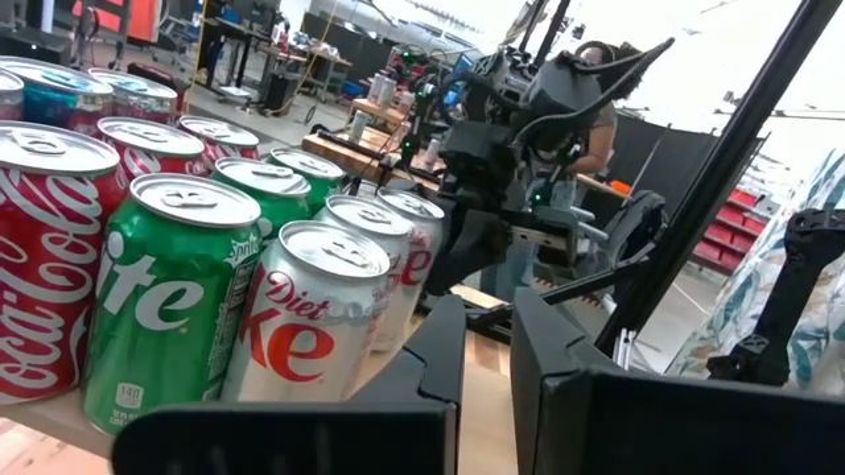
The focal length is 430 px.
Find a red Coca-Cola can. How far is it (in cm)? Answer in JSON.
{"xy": [62, 191], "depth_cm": 17.2}
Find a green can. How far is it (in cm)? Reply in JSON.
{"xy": [182, 239], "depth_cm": 17.6}
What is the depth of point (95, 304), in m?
0.19
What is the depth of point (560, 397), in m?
0.07
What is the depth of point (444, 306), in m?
0.10
